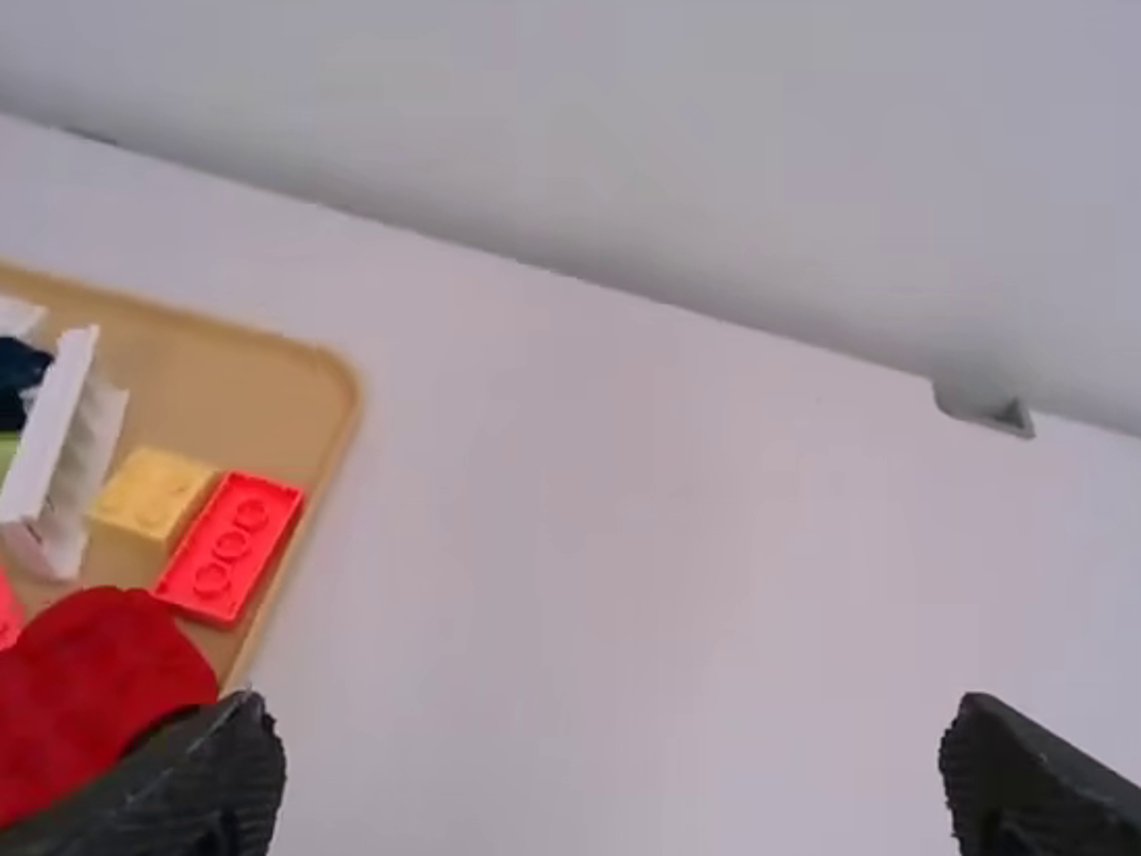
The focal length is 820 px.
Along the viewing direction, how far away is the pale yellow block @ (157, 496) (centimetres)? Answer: 31.1cm.
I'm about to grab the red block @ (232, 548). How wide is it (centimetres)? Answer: 3.4cm.
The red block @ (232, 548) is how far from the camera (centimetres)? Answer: 31.6cm.
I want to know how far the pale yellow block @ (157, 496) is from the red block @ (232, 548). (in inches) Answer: 1.4in.
